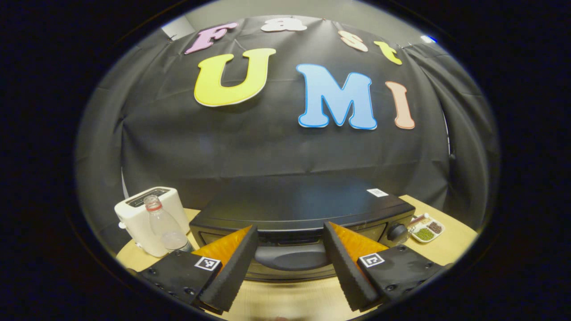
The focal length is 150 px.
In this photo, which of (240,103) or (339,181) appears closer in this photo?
(339,181)

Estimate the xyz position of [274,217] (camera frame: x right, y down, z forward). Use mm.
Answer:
(-15, 83, 177)

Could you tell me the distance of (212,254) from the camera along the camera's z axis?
0.077 metres

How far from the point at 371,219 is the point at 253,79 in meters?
0.570

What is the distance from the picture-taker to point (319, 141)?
0.492 meters

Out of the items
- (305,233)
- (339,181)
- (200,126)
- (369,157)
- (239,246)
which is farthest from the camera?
(369,157)

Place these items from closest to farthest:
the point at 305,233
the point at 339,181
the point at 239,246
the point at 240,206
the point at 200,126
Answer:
1. the point at 239,246
2. the point at 305,233
3. the point at 240,206
4. the point at 339,181
5. the point at 200,126

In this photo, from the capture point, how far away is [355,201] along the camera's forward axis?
20.9 cm

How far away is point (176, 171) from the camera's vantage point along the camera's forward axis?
1.481 ft

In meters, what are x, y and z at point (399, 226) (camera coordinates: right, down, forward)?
(0.178, 0.114, 0.150)

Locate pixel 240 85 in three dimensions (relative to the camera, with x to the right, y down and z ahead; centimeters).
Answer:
(-16.6, -32.1, 43.1)

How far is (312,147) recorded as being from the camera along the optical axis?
0.493 meters

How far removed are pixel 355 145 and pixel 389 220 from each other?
41.0cm

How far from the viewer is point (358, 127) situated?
19.58 inches

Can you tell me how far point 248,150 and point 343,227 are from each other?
1.376 ft

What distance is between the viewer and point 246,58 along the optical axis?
42.9cm

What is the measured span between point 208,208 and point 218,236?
0.212 ft

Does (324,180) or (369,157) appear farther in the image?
(369,157)

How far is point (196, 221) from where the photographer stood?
0.500 ft

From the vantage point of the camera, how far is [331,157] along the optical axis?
502mm

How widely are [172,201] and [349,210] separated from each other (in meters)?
0.452

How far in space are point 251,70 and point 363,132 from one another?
0.522 m

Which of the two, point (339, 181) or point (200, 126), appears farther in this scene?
point (200, 126)
